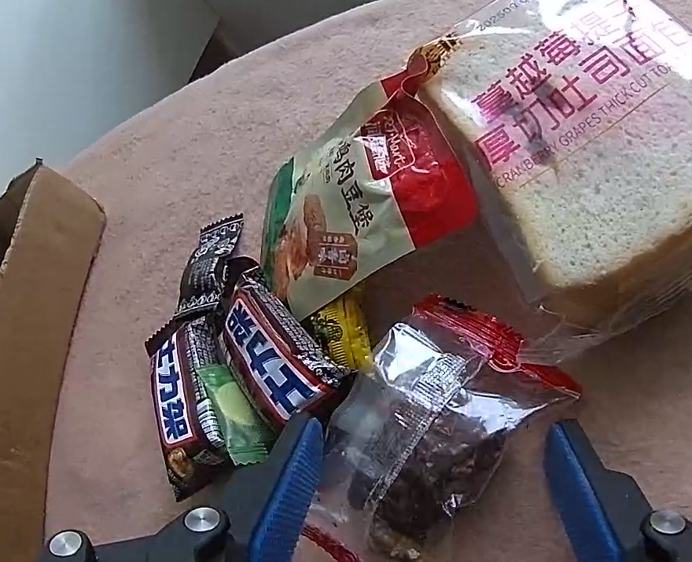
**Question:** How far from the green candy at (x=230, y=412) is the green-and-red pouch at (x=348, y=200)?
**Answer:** 7.9 cm

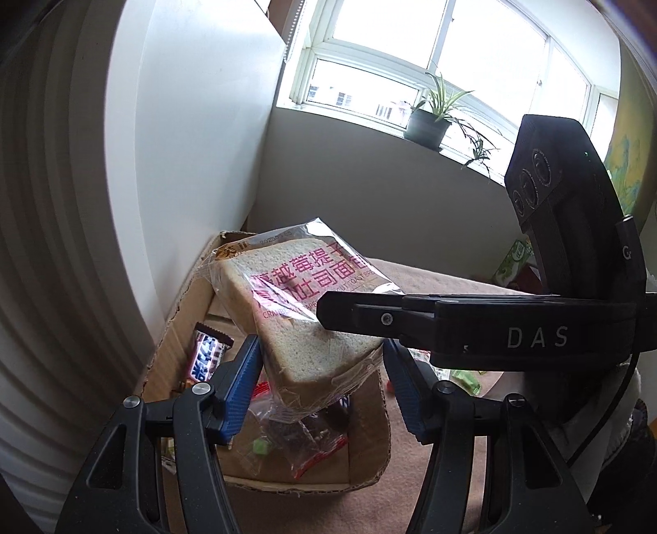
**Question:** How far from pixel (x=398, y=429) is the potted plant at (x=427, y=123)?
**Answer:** 81.2 cm

